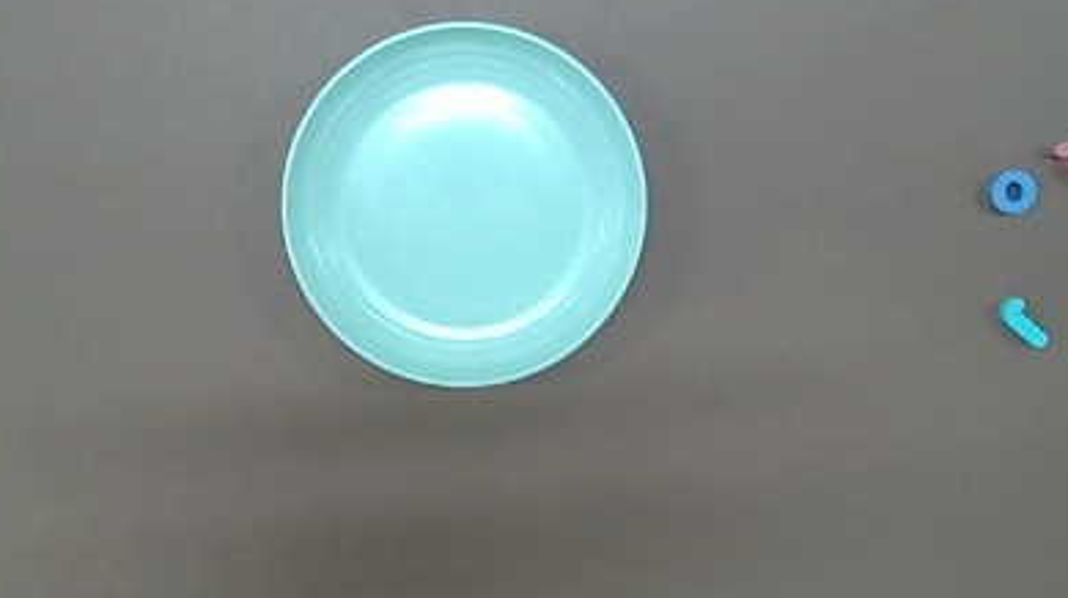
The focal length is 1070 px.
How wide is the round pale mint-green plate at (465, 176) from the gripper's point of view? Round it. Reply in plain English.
Close to 0.20 m.
